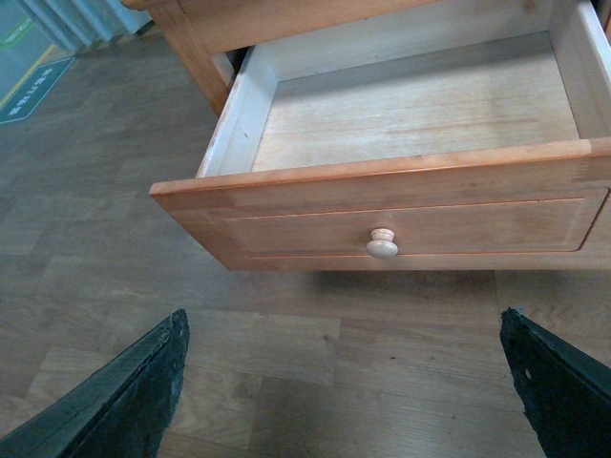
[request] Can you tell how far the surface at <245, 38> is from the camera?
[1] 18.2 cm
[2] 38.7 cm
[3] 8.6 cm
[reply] [2] 38.7 cm
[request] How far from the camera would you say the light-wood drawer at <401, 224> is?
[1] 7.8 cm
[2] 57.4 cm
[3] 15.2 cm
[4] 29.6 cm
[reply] [4] 29.6 cm
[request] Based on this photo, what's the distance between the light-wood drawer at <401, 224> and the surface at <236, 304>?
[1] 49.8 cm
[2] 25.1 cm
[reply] [1] 49.8 cm
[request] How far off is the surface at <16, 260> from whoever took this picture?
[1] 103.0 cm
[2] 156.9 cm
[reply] [1] 103.0 cm
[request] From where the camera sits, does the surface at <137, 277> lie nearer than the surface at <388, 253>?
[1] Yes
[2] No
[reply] [2] No
